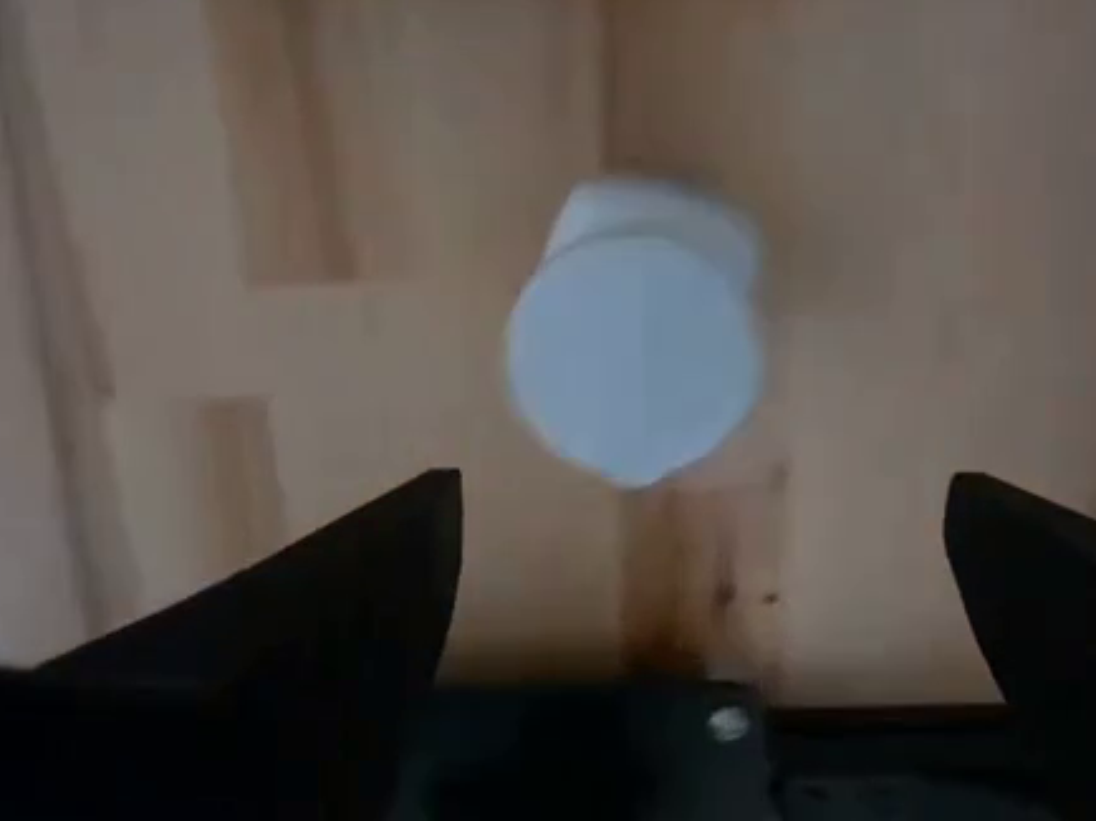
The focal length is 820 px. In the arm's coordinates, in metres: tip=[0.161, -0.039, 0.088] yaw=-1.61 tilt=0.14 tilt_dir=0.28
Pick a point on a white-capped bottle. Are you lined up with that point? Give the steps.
White-capped bottle: pixel (637, 359)
Where the gripper would land: (716, 462)
Gap right in the picture ≈ -0.013 m
Gap up in the picture ≈ 0.017 m
Picture right, in the arm's axes = (cos(yaw), sin(yaw)) = (cos(-1.61), sin(-1.61)) = (-0.039, -0.999)
Picture up, in the arm's axes = (-sin(yaw), cos(yaw)) = (0.999, -0.039)
Move = gap right * picture right + gap up * picture up = -0.013 * (-0.039, -0.999) + 0.017 * (0.999, -0.039) = (0.017, 0.012) m
New position = tip + move = (0.161, -0.039) + (0.017, 0.012) = (0.178, -0.027) m
Length of the move = sqrt(0.017^2 + 0.012^2) = 0.021 m
Lined up (within 0.02 m)? 0.021 >= 0.02, so no
